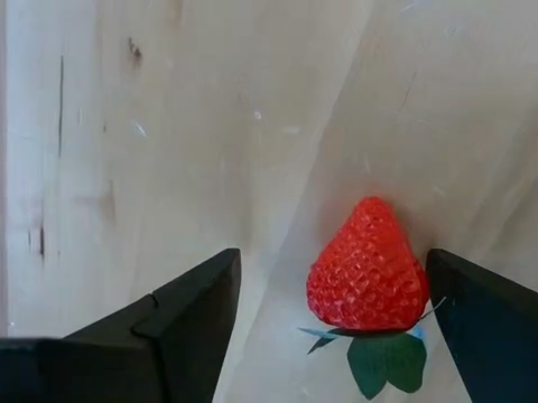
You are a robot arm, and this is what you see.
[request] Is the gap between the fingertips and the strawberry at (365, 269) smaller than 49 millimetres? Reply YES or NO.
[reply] YES
